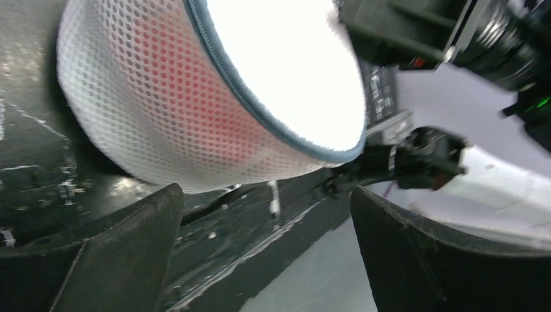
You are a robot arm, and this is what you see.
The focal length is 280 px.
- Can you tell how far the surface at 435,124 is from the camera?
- 664 millimetres
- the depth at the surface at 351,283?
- 499 millimetres
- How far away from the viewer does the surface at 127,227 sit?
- 93 millimetres
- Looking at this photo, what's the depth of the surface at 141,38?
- 122 millimetres
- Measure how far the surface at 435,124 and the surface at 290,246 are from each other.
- 515 millimetres
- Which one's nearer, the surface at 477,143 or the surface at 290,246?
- The surface at 290,246
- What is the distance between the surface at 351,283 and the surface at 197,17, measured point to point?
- 510 millimetres
